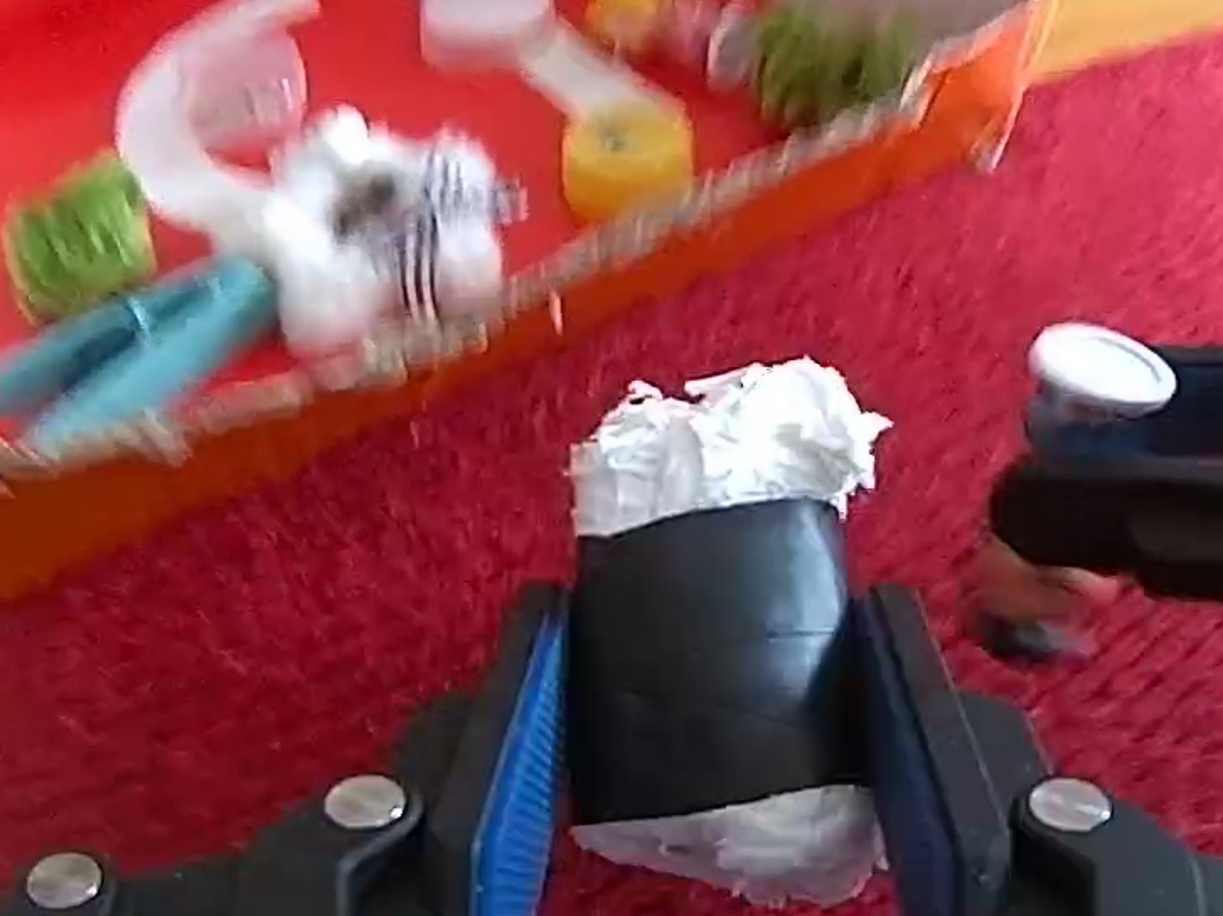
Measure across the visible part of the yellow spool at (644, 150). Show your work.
Actual span ≈ 3.0 cm
Opposite edges: (565, 178), (691, 135)
Apparent span = √((691 − 565)² + (178 − 135)²) = 133 px
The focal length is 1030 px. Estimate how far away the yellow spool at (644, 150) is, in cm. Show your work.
Distance from the camera = focal length × actual span ÷ apparent span = 1030 × 3.0 ÷ 133 = 23.2 cm
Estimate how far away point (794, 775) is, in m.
0.10
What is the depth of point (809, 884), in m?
0.10
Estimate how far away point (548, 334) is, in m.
0.20
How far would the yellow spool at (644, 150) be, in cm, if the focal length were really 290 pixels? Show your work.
Distance from the camera = focal length × actual span ÷ apparent span = 290 × 3.0 ÷ 133 = 6.5 cm
